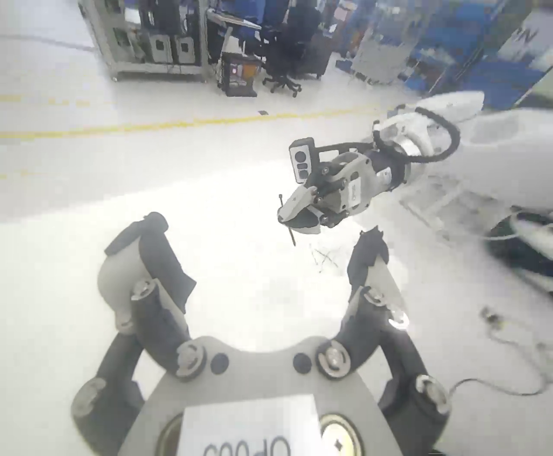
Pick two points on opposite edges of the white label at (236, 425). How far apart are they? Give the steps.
Actual size ~ 3.3 cm
Opposite edges: (182, 425), (319, 425)
Size in the image = 319 - 182 = 137 px
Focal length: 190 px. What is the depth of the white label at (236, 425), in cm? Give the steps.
Distance from the camera = focal length * actual size / size in the image = 190 * 3.3 / 137 = 4.6 cm
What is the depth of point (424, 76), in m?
4.44
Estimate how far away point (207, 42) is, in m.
2.58
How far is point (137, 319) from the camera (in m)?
0.07
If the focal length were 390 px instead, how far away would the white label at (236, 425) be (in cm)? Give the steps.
Distance from the camera = focal length * actual size / size in the image = 390 * 3.3 / 137 = 9.4 cm
